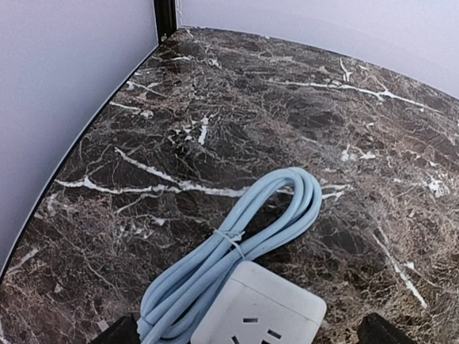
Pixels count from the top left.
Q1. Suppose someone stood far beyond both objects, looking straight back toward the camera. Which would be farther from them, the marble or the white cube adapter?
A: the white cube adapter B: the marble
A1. A

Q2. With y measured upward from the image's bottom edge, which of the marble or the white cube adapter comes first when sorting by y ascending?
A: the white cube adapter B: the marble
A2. A

